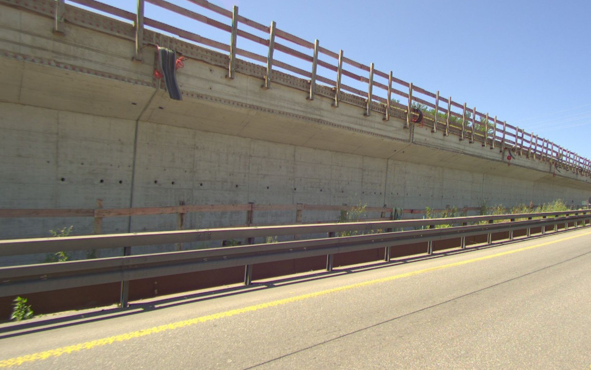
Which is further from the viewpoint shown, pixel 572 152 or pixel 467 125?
pixel 572 152

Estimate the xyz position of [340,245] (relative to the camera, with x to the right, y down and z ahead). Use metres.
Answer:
(0.89, 1.16, 7.32)

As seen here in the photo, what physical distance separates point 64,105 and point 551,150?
29.9 m

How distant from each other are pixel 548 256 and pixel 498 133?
1208 centimetres

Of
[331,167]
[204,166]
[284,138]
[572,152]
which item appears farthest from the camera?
[572,152]

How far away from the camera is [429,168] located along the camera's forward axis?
17.6 metres

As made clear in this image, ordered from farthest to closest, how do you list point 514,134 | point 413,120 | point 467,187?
point 514,134 > point 467,187 > point 413,120

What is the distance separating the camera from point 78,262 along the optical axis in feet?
21.9

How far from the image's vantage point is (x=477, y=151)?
61.9 feet

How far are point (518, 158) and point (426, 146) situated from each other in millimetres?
10894

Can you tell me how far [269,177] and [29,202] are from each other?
6040mm

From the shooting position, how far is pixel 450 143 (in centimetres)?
1681

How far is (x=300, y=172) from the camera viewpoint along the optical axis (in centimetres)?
1227

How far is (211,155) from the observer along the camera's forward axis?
10.1 m

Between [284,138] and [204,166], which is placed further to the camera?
[284,138]

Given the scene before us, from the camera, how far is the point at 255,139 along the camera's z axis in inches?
435

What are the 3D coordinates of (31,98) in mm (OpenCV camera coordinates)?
(-5169, -1617, 7376)

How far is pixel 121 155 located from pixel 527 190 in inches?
1110

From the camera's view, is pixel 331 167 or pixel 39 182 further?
pixel 331 167

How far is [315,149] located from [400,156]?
4850mm

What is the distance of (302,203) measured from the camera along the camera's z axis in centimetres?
1035

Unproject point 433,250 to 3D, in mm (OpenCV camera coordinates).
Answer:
(3811, 1745, 10199)

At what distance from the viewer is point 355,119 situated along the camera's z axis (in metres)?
12.5
